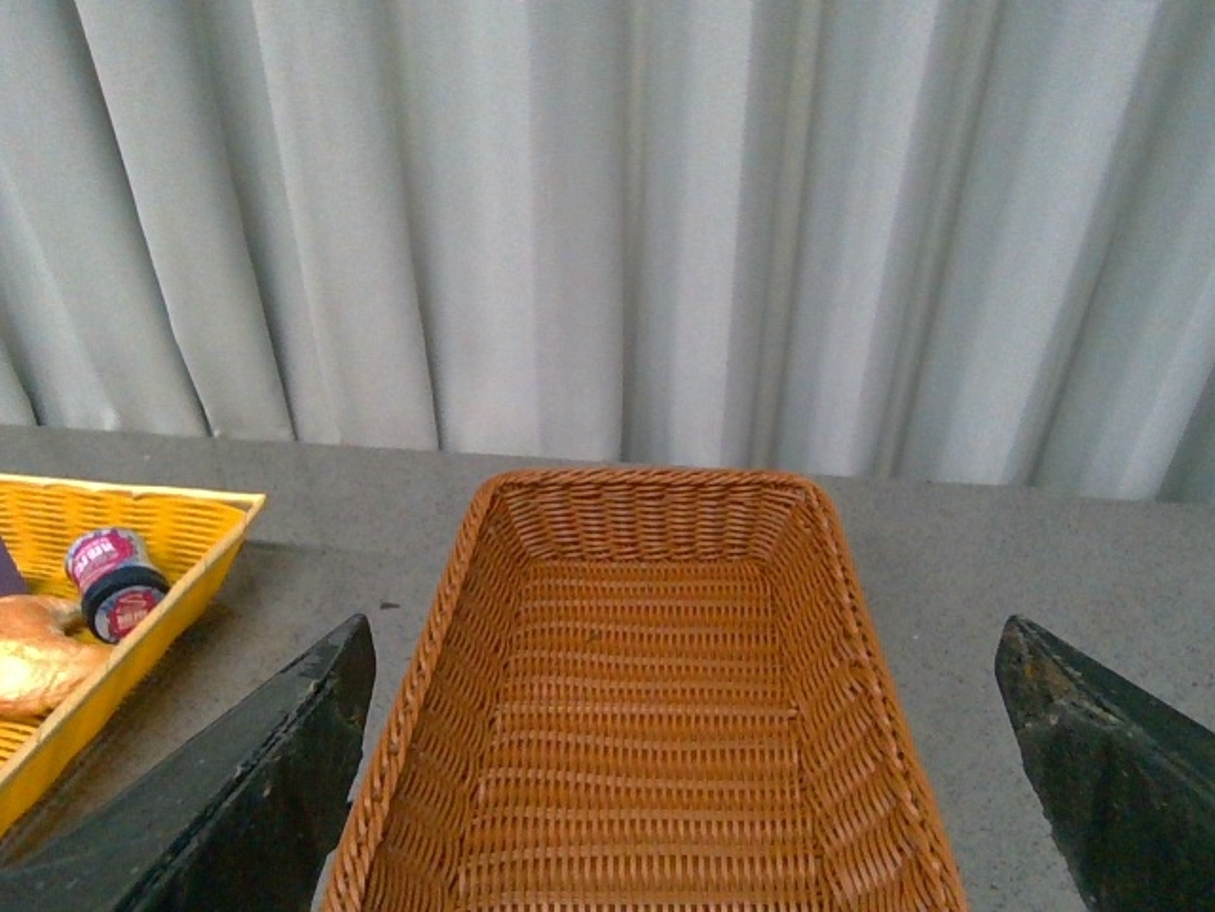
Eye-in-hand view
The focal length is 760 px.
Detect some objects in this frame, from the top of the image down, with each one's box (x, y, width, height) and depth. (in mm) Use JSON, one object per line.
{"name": "white curtain", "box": [0, 0, 1215, 500], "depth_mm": 603}
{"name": "yellow plastic bin", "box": [0, 475, 264, 359], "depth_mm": 531}
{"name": "purple box", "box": [0, 540, 28, 57], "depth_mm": 496}
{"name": "orange plastic-wrapped package", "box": [0, 595, 110, 123], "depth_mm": 421}

